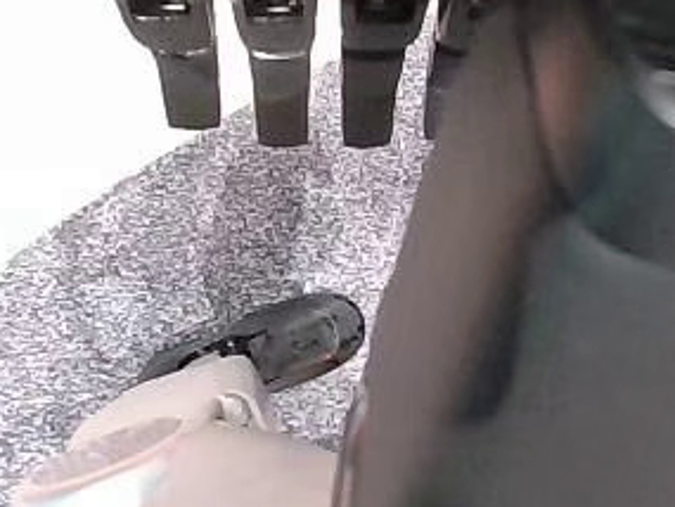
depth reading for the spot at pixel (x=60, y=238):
0.56 m.
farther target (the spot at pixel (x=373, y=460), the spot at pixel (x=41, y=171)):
The spot at pixel (x=41, y=171).
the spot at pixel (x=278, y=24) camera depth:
0.14 m.
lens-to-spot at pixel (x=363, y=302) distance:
0.60 m.
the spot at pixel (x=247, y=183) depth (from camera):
0.58 m.
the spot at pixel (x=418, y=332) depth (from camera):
0.06 m.
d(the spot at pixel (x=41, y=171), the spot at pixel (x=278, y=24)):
0.48 m.
